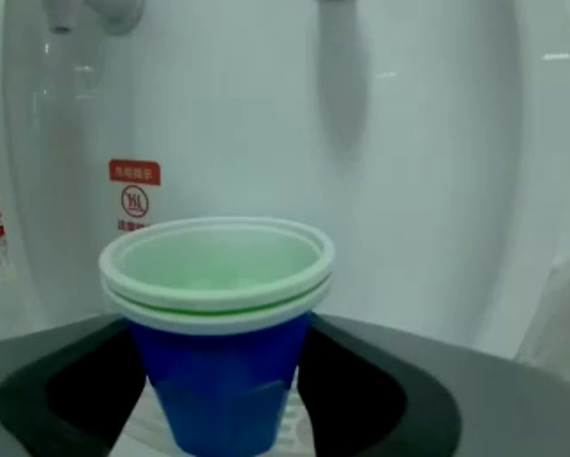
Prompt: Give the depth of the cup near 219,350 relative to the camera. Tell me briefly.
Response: Maybe 7 cm.

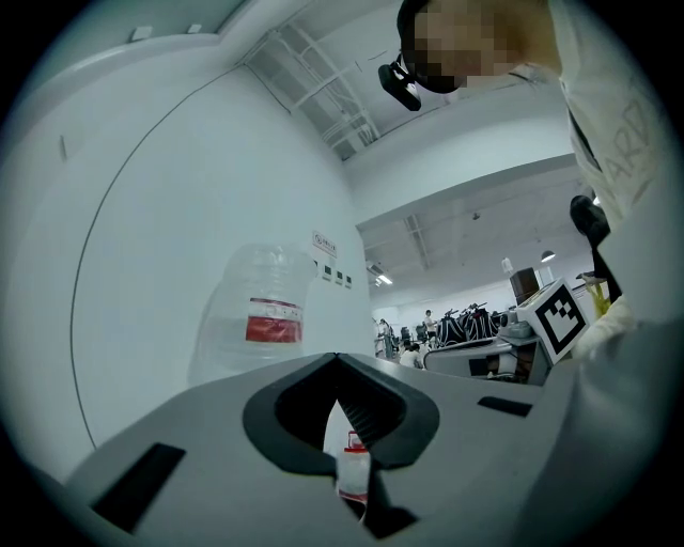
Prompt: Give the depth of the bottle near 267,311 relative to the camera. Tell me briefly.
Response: Maybe 36 cm.

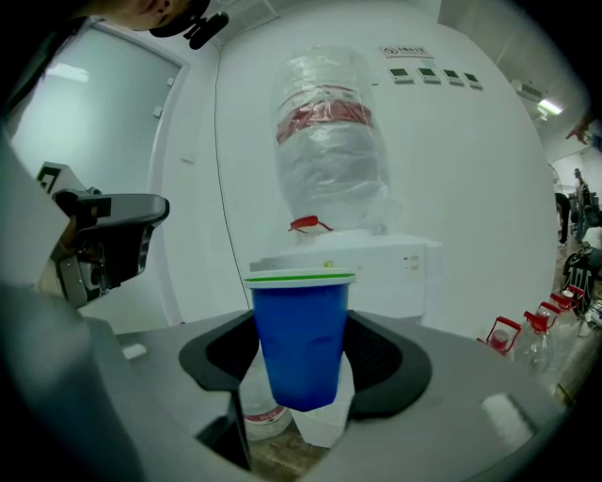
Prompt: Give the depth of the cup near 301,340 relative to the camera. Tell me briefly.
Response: Maybe 8 cm.

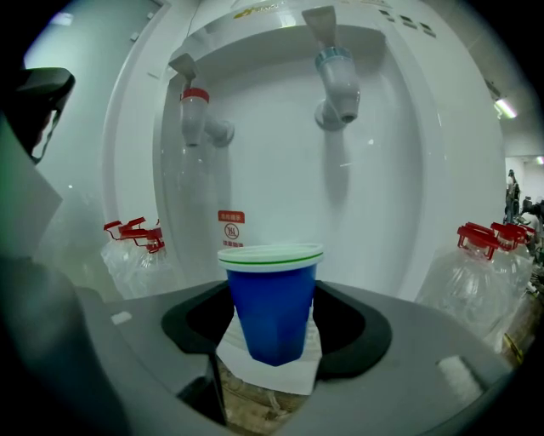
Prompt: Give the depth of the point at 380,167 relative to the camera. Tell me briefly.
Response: Maybe 9 cm.

